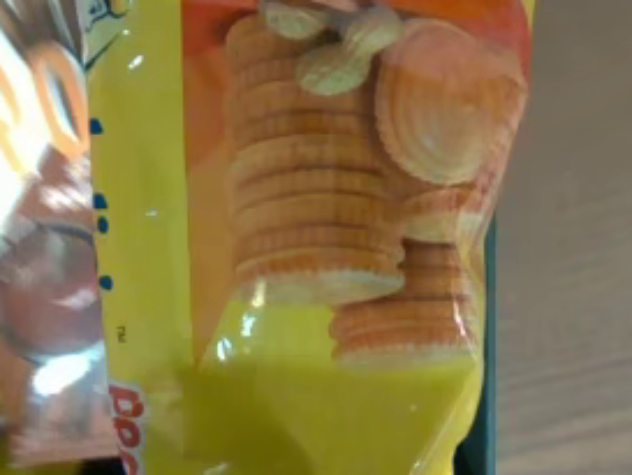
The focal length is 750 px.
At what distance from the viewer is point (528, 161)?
247 mm

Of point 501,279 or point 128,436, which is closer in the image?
point 128,436

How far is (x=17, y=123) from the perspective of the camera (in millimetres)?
148

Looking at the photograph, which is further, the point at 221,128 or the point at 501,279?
the point at 501,279

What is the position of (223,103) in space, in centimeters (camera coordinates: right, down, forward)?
(-0.8, -1.2, 6.8)

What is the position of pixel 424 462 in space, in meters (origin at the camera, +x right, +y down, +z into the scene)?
(0.011, 0.023, 0.077)

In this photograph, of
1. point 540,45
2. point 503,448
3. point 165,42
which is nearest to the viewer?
point 165,42

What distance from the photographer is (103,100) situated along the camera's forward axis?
0.068 meters

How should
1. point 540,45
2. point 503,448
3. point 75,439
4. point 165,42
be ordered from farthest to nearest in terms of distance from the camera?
point 503,448 > point 540,45 > point 75,439 > point 165,42

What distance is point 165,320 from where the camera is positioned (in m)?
0.071

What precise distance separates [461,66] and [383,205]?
15mm

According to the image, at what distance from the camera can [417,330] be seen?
0.243 feet

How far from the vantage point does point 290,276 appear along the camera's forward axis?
0.231 feet

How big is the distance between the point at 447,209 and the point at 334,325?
0.051ft

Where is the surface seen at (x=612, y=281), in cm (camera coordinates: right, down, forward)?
(9.9, 1.5, 26.0)

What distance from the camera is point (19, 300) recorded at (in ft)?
0.509

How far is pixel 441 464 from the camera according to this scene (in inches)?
3.10

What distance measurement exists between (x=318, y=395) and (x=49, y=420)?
0.112m

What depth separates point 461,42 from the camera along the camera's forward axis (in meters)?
0.074

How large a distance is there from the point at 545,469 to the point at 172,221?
0.773ft

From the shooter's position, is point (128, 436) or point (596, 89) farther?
point (596, 89)

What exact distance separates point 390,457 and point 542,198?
190 millimetres

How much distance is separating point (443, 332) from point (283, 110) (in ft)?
0.087
